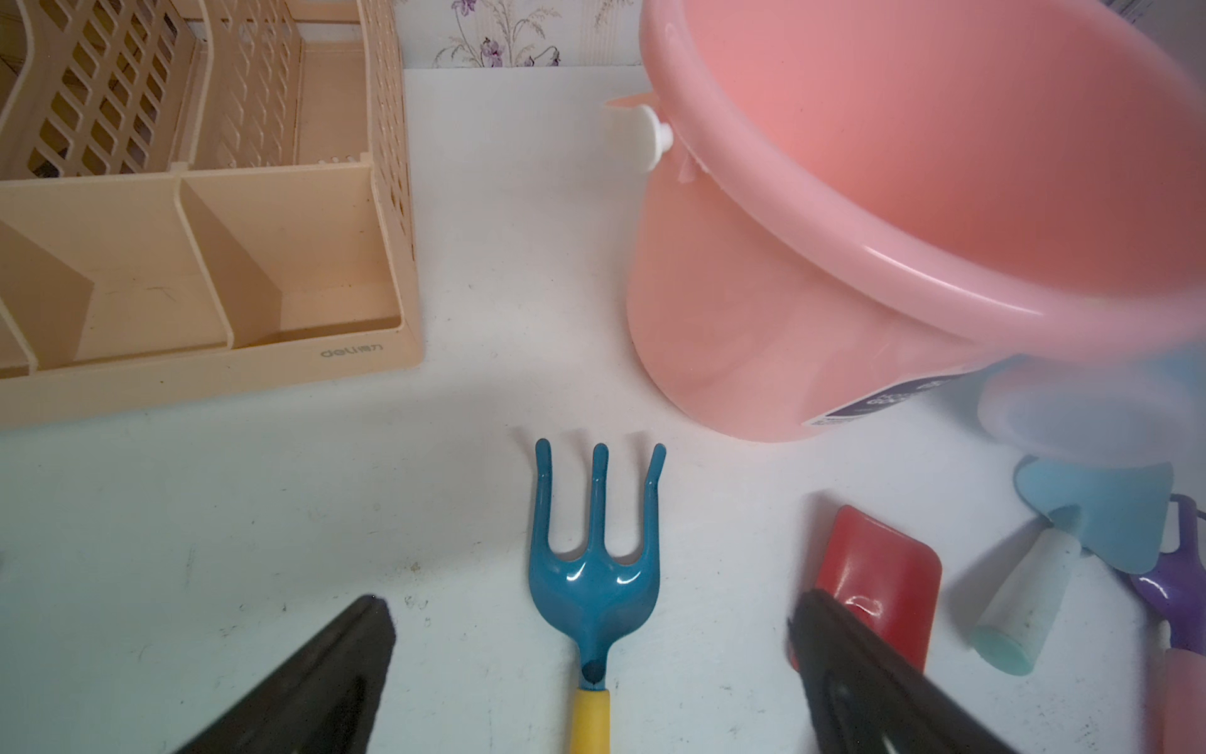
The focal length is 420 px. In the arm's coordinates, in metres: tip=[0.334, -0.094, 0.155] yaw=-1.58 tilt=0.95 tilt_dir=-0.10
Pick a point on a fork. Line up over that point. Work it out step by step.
Fork: at (595, 573)
Where the gripper would land: (560, 607)
Gap right in the image ~ 0.018 m
Gap up in the image ~ 0.014 m
Image right, in the arm's axes = (cos(yaw), sin(yaw)) = (cos(-1.58), sin(-1.58)) = (-0.009, -1.000)
Image up, in the arm's axes = (-sin(yaw), cos(yaw)) = (1.000, -0.009)
Move = gap right * image right + gap up * image up = 0.018 * (-0.009, -1.000) + 0.014 * (1.000, -0.009) = (0.014, -0.018) m
Goal = tip + move = (0.334, -0.094) + (0.014, -0.018) = (0.348, -0.112) m
Length of the move = sqrt(0.014**2 + (-0.018)**2) = 0.023 m
Lined up to begin with (within 0.02 m)? 0.023 >= 0.02, so no
